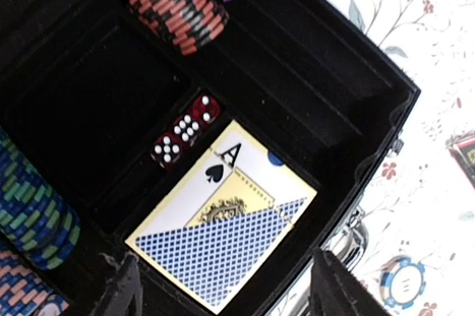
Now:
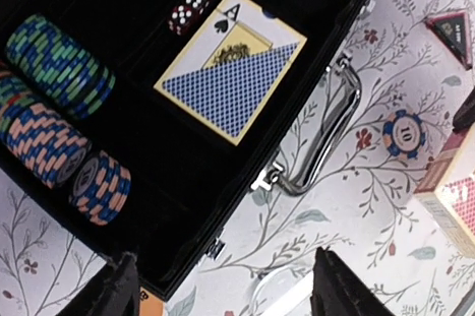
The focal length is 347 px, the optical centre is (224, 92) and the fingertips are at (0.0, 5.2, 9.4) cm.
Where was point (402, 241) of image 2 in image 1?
out of view
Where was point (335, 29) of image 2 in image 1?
[353, 189]
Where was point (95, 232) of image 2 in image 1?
out of view
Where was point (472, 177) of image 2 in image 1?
out of view
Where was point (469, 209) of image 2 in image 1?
out of view
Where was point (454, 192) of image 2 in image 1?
out of view
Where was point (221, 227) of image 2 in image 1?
out of view
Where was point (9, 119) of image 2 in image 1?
out of view
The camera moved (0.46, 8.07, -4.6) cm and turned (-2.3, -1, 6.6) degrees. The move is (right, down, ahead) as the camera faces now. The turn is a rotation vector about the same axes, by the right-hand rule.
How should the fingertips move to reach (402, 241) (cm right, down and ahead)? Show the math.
Same point in image 1: out of view, so can't triangulate
Estimated depth ≈ 23.1 cm
Right of the camera ≈ 14.0 cm
Down from the camera ≈ 11.7 cm
From the fingertips = (right, down, depth) - fingertips = (14.0, 11.7, 23.1) - (0.0, 5.2, 9.4) = (14.0, 6.5, 13.7) cm
Between the fingers? no
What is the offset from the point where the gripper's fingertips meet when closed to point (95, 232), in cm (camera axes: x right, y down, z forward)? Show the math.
Same point in image 1: out of view, so can't triangulate
Estimated depth ≈ 18.5 cm
Right of the camera ≈ -7.7 cm
Down from the camera ≈ 8.3 cm
From the fingertips = (right, down, depth) - fingertips = (-7.7, 8.3, 18.5) - (0.0, 5.2, 9.4) = (-7.7, 3.1, 9.1) cm
Between the fingers? no
